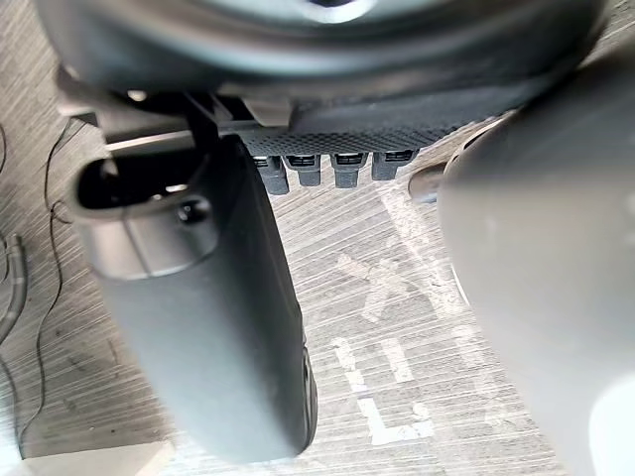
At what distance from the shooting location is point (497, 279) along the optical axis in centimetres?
9.3

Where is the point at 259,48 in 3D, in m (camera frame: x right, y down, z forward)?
(-0.010, -0.029, 0.045)

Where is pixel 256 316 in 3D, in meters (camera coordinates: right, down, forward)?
(-0.013, 0.015, 0.058)

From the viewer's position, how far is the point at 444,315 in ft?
2.083

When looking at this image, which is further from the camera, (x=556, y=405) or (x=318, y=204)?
(x=318, y=204)

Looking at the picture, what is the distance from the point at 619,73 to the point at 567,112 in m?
0.010

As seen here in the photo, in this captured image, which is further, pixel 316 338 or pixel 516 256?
pixel 316 338

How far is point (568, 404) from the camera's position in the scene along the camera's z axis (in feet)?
0.256

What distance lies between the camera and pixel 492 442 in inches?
25.91

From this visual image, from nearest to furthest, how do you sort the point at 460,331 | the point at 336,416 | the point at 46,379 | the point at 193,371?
1. the point at 193,371
2. the point at 460,331
3. the point at 336,416
4. the point at 46,379

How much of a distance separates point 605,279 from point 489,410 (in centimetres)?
74.3

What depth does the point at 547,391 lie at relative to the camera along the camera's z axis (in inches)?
3.31

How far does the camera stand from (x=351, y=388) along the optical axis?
748 millimetres

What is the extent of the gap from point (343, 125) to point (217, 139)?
2.9cm

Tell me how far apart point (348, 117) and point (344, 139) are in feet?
0.064

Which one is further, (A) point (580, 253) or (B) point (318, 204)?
(B) point (318, 204)

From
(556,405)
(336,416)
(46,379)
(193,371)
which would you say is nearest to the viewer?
(193,371)

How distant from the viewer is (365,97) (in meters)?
0.057

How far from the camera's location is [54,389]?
1186 mm

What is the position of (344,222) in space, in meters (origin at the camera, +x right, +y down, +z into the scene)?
(0.046, -0.042, 0.657)

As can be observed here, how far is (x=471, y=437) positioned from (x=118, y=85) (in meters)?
0.859

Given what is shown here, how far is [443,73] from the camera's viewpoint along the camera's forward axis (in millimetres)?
52

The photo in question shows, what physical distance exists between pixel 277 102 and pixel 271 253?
0.098ft
